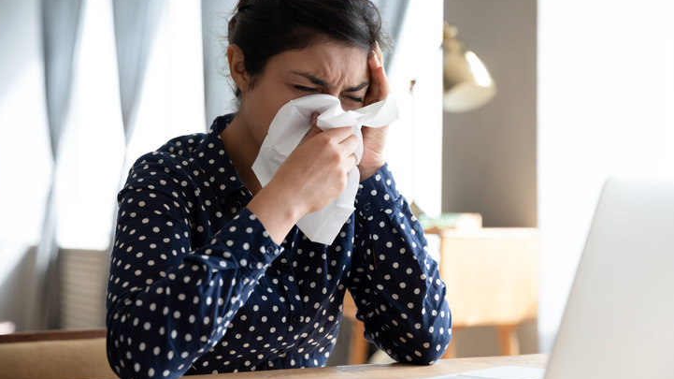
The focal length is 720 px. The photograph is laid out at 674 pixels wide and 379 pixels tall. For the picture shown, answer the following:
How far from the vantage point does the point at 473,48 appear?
3128 millimetres

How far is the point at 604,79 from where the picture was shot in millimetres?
2426

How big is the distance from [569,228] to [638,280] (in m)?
2.05

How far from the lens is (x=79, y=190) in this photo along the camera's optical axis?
4.20 meters

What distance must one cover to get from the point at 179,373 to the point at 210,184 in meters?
0.35

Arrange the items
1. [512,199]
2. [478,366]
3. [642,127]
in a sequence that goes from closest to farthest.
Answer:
1. [478,366]
2. [642,127]
3. [512,199]

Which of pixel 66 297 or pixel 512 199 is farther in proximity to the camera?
pixel 66 297

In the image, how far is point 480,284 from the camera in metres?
2.54

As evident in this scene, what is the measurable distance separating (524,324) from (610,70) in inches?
39.4

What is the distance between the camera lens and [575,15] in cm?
256

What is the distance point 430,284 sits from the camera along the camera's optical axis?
1174mm

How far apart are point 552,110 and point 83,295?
2.77m

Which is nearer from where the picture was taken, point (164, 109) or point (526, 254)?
point (526, 254)

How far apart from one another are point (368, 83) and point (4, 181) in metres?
3.76

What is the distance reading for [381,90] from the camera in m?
1.20

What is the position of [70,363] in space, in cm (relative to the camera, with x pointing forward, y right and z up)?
(130, -48, -32)

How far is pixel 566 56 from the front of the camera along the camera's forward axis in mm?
2605

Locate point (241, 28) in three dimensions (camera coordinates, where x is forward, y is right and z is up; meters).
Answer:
(1.20, -0.16, 0.27)

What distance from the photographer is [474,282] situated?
2527mm

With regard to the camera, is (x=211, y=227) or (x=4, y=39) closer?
(x=211, y=227)

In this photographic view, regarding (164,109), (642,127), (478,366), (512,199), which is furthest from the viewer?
(164,109)

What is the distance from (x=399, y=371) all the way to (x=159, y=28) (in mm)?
3182

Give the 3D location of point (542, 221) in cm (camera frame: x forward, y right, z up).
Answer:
(262, 75, -12)
